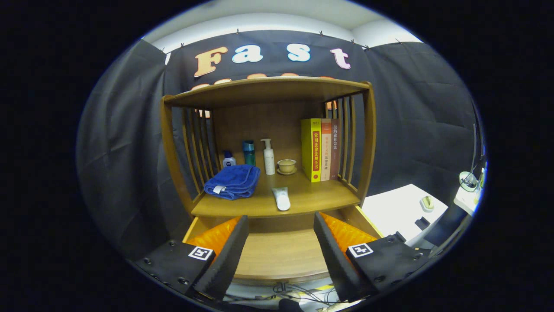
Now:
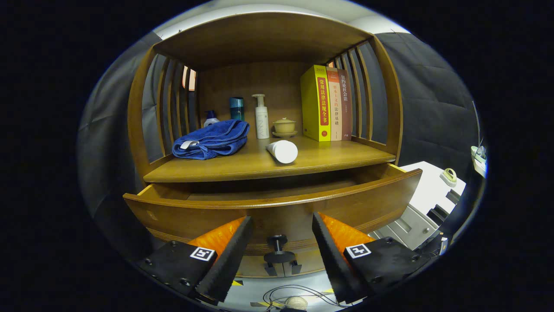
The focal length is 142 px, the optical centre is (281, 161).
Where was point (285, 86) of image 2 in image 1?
[288, 128]
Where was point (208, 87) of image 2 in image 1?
[222, 126]
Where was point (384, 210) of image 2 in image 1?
hidden
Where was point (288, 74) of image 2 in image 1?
[291, 116]
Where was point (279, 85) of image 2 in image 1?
[283, 126]
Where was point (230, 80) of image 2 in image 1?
[240, 122]
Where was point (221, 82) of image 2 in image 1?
[233, 123]
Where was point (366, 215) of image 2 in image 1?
hidden
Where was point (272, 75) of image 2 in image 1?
[277, 117]
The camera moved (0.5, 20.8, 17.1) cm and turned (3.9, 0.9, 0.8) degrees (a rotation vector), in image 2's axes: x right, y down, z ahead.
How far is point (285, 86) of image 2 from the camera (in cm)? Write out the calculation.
In image 1: (288, 128)
Lens distortion: too large to triangulate
Estimated depth ≈ 49.9 cm
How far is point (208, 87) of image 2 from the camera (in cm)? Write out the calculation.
In image 1: (222, 126)
Lens distortion: too large to triangulate
Estimated depth ≈ 44.9 cm
